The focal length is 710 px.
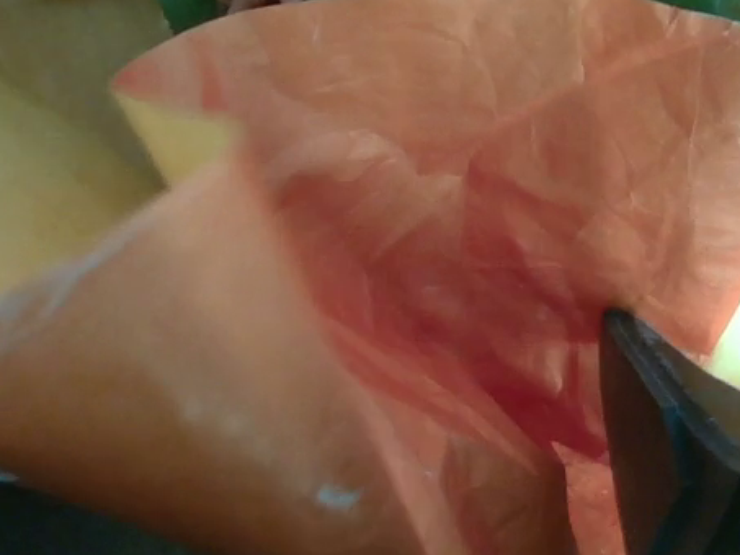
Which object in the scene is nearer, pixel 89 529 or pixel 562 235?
pixel 89 529

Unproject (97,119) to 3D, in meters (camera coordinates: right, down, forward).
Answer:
(-0.054, -0.032, 0.153)

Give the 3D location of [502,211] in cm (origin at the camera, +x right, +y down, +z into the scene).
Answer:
(2.4, -1.2, 12.5)

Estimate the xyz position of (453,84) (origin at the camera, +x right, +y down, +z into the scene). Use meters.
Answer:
(0.014, -0.033, 0.118)

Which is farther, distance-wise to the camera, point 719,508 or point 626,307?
point 626,307

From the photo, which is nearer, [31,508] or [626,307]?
[31,508]

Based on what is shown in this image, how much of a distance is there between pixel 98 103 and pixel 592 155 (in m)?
0.100

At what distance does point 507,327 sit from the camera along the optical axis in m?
0.134

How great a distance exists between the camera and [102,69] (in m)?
0.152

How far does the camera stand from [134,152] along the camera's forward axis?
15.3cm

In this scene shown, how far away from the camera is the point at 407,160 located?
12.2 cm

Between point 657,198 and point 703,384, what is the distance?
0.038 metres

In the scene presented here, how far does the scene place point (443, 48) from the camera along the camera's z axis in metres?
0.117

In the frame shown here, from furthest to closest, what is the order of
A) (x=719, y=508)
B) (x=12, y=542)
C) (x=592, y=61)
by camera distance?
(x=592, y=61)
(x=719, y=508)
(x=12, y=542)

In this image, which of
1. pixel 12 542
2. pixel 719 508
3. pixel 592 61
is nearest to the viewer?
pixel 12 542

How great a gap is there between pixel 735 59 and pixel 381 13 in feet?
0.200

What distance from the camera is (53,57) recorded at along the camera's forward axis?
149 millimetres

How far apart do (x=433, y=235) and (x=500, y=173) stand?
16 mm

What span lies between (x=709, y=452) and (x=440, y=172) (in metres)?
0.065

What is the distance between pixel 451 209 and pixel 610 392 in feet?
0.146

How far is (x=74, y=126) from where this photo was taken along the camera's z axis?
0.152m

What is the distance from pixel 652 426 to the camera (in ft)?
0.326

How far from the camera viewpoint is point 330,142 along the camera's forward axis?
0.396 ft
